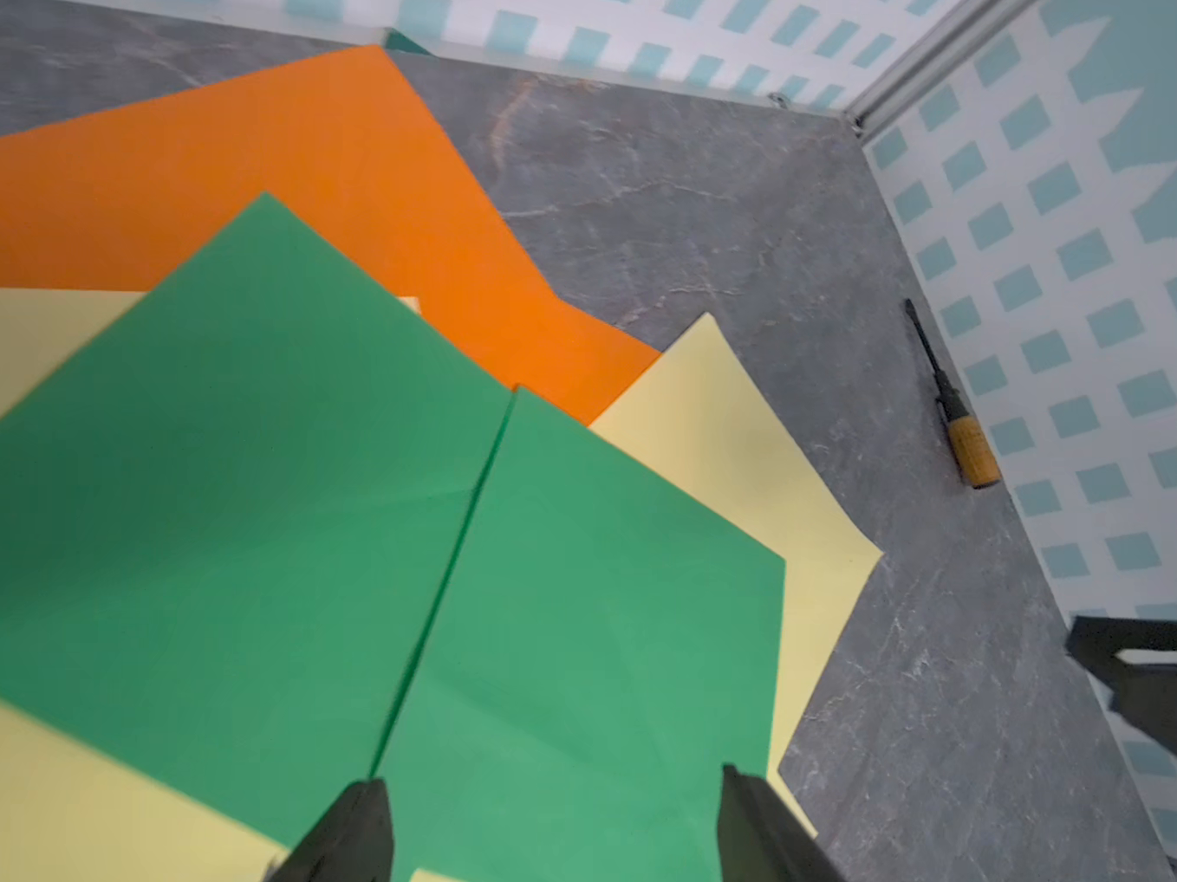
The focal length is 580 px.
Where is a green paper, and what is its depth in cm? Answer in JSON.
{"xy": [592, 688], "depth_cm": 26.4}
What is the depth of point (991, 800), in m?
0.385
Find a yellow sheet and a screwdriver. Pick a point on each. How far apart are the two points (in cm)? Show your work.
Yellow sheet: at (696, 421), depth ≈ 34.2 cm
Screwdriver: at (967, 443), depth ≈ 46.6 cm
Difference in the image plane ≈ 25.0 cm
Depth difference = 46.6 - 34.2 = 12.4 cm
Total distance = sqrt(difference in the image plane^2 + depth difference^2) = sqrt(25.0^2 + 12.4^2) = 27.9 cm
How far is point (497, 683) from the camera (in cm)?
24.3
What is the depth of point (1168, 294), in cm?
45.9
